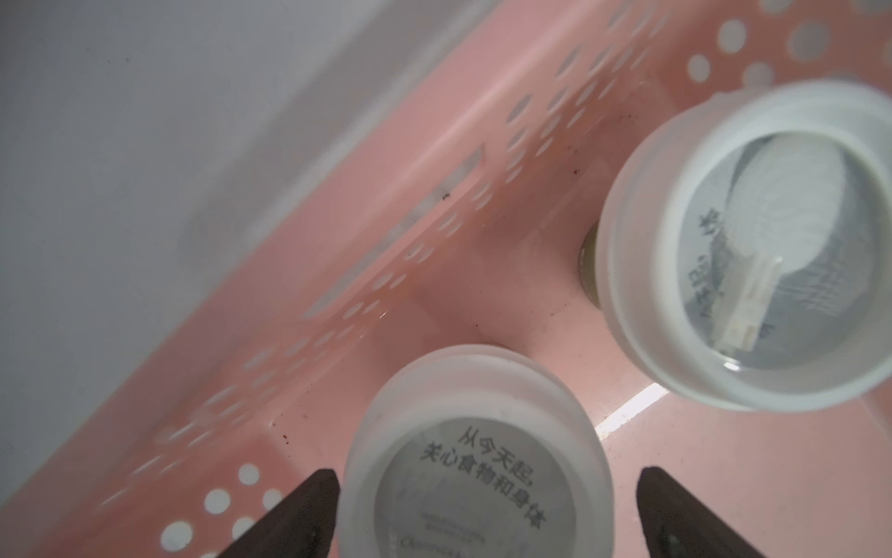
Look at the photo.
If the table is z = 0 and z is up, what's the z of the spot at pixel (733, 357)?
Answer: 2.9 inches
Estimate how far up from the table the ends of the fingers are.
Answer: 2.3 inches
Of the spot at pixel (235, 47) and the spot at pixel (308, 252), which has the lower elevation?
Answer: The spot at pixel (235, 47)
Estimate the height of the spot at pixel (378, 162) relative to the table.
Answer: 3.3 inches
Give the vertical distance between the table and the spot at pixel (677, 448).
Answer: 0.0 inches
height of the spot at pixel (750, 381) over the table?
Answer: 3.0 inches
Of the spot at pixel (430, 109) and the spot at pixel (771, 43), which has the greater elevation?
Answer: The spot at pixel (430, 109)
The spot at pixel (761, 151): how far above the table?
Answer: 2.9 inches
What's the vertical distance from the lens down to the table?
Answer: 5.8 inches
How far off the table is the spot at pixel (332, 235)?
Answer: 3.3 inches
